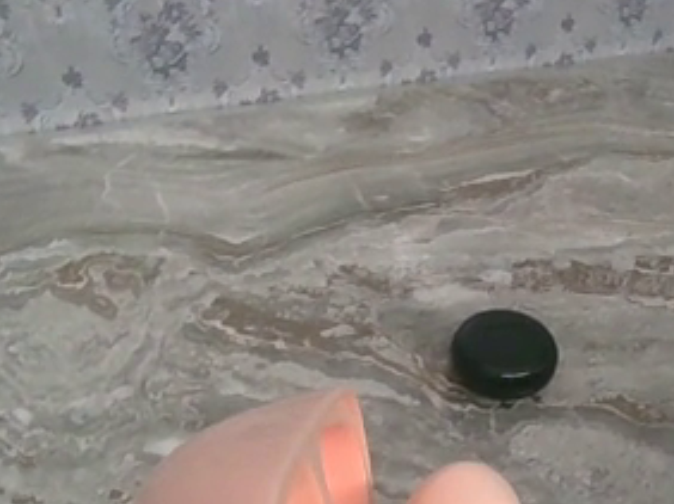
<question>The camera is staying still. Which way should the black round disc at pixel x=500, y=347 move so it's centred from side to side in the photo?</question>
<answer>left</answer>
<question>Is the black round disc narrow enough to go between the gripper's fingers at their full opening of 4 inches? Return a boolean.</question>
<answer>True</answer>
